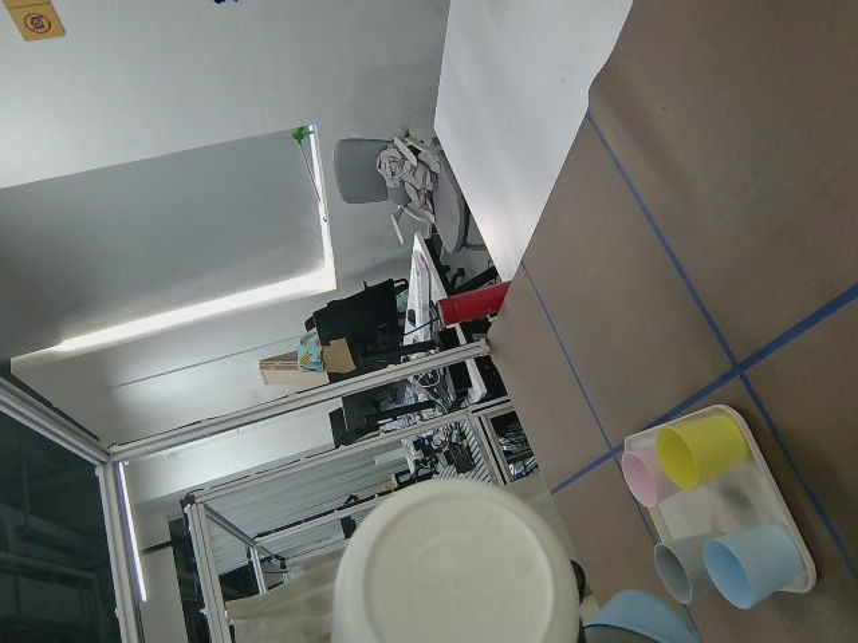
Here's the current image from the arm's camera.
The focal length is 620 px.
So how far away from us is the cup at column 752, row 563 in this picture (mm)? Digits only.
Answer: 658
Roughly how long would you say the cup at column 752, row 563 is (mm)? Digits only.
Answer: 98
